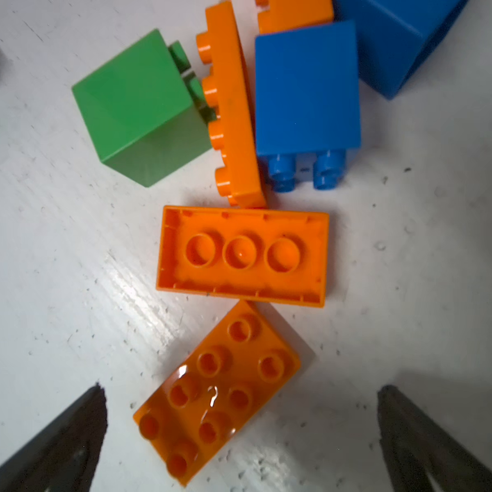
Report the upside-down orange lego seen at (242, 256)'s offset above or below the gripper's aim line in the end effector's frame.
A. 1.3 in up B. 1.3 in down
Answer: A
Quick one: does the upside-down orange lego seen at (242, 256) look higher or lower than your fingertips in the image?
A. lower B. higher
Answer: B
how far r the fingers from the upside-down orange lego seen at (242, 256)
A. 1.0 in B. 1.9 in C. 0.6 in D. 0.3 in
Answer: B
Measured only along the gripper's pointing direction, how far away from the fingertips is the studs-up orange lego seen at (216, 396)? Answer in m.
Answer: 0.006 m.
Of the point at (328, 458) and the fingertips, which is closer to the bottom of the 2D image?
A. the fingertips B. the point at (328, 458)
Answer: B
